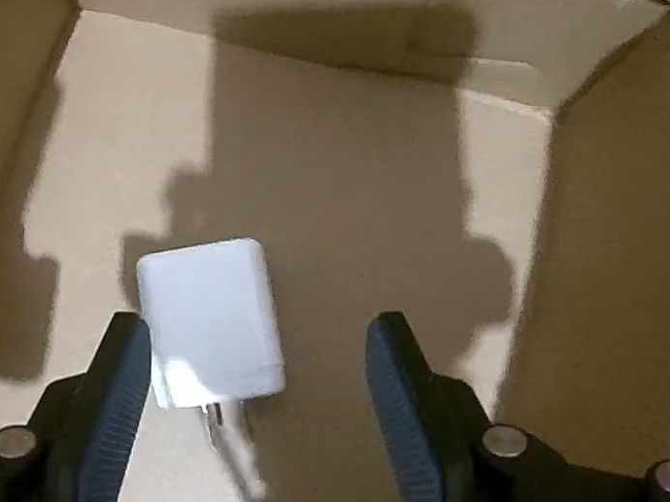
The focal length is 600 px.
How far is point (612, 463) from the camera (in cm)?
11.3
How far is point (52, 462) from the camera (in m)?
0.075
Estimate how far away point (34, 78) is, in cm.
22.7
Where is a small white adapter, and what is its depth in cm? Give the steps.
Position in the image: (209, 313)
Edge pixels: (197, 246), (222, 403)
Size in the image = sqrt((222 - 197)**2 + (403 - 246)**2) = 159 px
Actual size ~ 5.0 cm
Distance = focal length * actual size / size in the image = 600 * 5.0 / 159 = 18.9 cm
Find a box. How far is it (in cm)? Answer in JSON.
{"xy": [452, 81], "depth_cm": 21.6}
